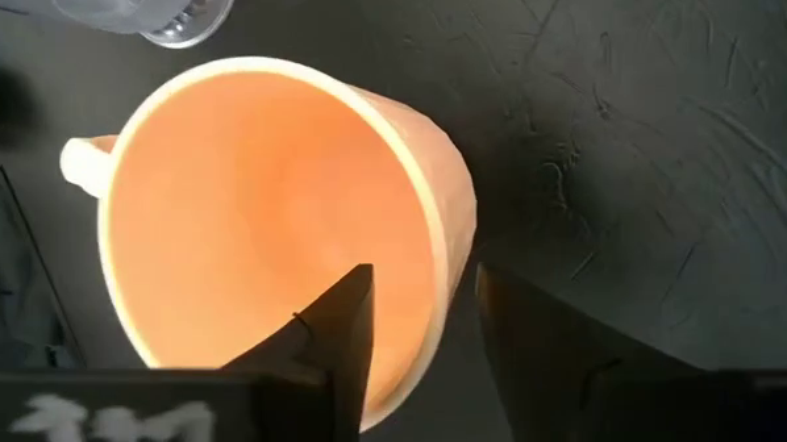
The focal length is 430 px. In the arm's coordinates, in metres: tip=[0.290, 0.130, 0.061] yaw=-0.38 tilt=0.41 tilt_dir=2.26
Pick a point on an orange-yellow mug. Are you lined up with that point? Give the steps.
Orange-yellow mug: at (274, 178)
Going straight down, the gripper lands at: (467, 229)
Gap right in the picture ~ -0.059 m
Gap up in the picture ~ 0.022 m
Picture right, in the arm's axes = (cos(yaw), sin(yaw)) = (cos(-0.38), sin(-0.38)) = (0.929, -0.371)
Picture up, in the arm's axes = (-sin(yaw), cos(yaw)) = (0.371, 0.929)
Move = gap right * picture right + gap up * picture up = -0.059 * (0.929, -0.371) + 0.022 * (0.371, 0.929) = (-0.047, 0.042) m
Target = tip + move = (0.290, 0.130) + (-0.047, 0.042) = (0.243, 0.172) m
Distance to move = sqrt((-0.047)**2 + 0.042**2) = 0.063 m
Lined up (within 0.02 m)? 0.063 >= 0.02, so no
